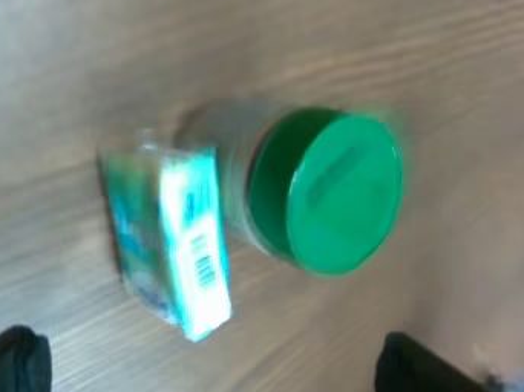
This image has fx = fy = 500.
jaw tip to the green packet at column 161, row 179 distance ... 10 centimeters.
